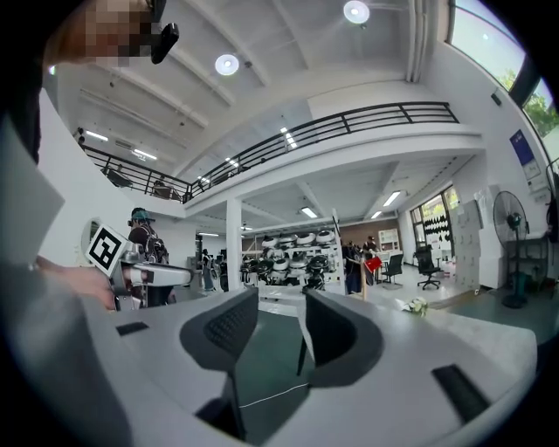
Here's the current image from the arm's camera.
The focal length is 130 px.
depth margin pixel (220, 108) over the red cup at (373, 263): 3.01 m
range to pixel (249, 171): 2.57 m
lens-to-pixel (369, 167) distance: 2.29 m
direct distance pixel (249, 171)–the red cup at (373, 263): 2.63 m
